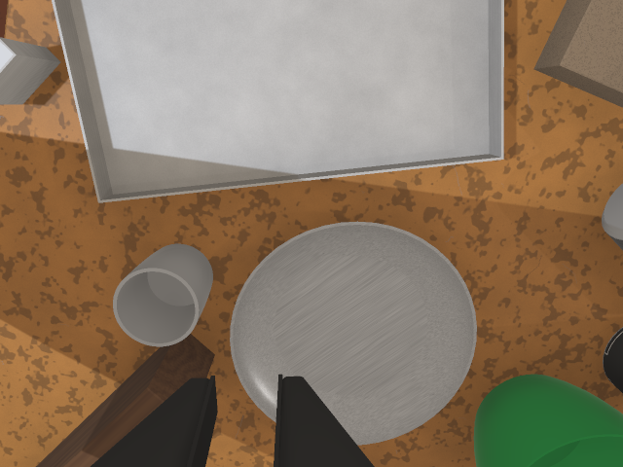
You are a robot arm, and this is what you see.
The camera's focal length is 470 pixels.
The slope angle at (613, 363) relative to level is 90°.
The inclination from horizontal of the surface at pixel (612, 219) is 90°.
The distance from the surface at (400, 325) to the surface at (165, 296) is 17.8 centimeters.
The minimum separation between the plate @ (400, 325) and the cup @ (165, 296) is 2.0 centimeters.
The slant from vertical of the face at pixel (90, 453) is 90°.
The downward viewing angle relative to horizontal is 75°.
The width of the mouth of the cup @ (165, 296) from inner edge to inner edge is 4.9 centimeters.
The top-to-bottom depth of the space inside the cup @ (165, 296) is 5.4 centimeters.
